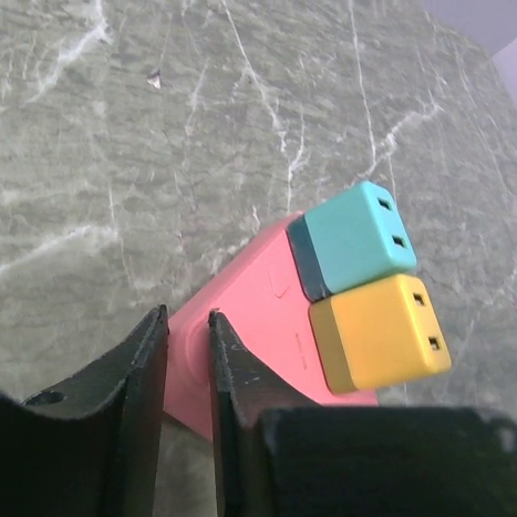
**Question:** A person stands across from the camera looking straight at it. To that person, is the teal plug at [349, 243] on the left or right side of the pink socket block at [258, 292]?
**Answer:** left

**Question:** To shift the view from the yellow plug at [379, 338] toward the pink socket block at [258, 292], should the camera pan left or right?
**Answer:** left

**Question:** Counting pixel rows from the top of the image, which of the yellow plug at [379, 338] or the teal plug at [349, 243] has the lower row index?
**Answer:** the teal plug

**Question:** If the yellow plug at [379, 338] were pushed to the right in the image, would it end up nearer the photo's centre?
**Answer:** no

